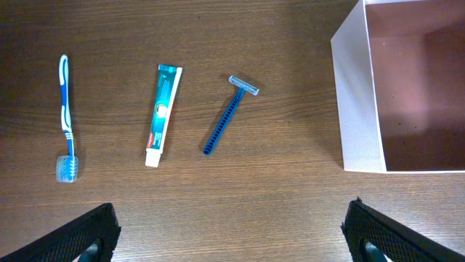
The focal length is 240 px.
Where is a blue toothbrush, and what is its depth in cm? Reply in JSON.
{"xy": [67, 161], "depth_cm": 32.2}
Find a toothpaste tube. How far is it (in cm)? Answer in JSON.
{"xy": [170, 73], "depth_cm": 33.9}
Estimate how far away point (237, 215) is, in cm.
31.4
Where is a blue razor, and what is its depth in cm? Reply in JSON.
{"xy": [244, 86], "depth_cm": 32.5}
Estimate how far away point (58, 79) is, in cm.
35.5
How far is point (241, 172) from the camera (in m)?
0.322
